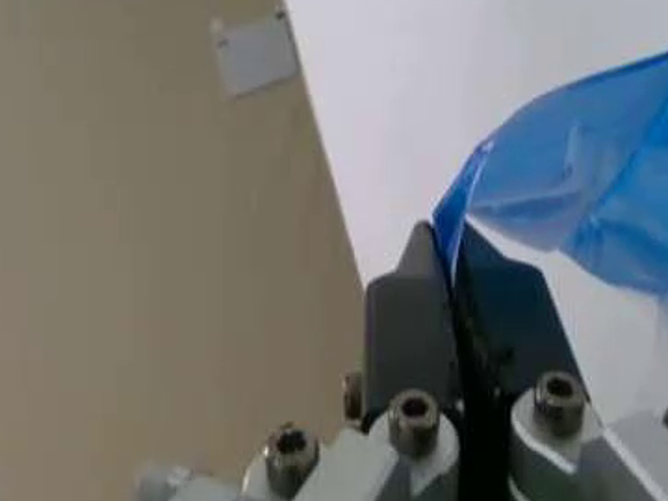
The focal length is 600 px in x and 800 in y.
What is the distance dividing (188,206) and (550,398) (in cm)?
219.5

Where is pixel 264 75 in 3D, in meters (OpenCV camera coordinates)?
(-0.261, -0.499, 2.296)

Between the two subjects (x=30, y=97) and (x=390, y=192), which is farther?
(x=30, y=97)

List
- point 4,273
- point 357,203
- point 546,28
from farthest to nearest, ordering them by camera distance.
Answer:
point 4,273 → point 357,203 → point 546,28

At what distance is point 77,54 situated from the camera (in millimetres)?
2192

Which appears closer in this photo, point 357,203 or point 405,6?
point 405,6

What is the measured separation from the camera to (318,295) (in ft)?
7.392

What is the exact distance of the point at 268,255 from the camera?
223.7 centimetres

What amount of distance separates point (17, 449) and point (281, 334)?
904 mm

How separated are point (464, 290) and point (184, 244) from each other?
7.047ft

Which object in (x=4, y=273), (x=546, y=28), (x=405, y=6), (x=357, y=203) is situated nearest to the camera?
(x=546, y=28)

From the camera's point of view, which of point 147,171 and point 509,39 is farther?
point 147,171

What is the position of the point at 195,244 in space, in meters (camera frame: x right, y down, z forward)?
(-0.494, -0.018, 2.197)

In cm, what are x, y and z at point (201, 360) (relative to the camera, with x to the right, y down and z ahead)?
(-46.7, 29.2, 216.1)

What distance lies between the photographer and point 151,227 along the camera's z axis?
217.7cm

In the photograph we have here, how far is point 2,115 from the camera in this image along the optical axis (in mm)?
2131

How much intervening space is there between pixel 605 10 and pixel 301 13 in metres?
0.584

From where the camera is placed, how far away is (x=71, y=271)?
2.119 metres

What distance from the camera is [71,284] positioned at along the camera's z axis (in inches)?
83.26

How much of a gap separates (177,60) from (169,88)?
0.084 metres

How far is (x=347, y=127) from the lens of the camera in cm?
83.6

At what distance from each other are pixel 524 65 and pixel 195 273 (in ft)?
6.037

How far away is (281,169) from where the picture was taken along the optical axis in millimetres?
2275
